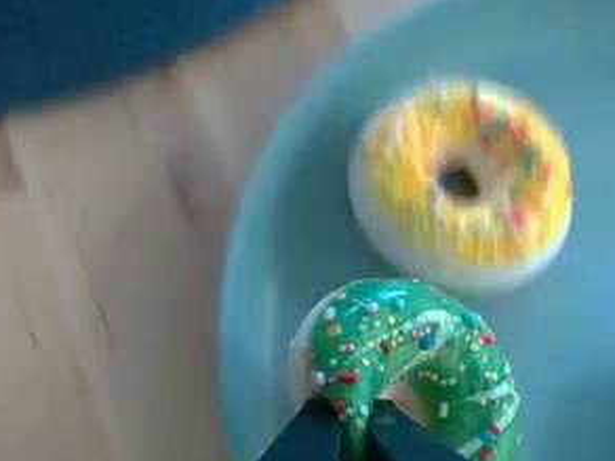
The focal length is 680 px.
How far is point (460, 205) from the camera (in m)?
0.146
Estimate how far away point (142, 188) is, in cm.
16.1
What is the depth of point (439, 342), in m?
0.117
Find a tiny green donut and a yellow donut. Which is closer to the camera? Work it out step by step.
Tiny green donut: at (392, 342), depth ~ 11.2 cm
Yellow donut: at (458, 184), depth ~ 15.2 cm
Compare the depths: 11.2 < 15.2
Answer: tiny green donut
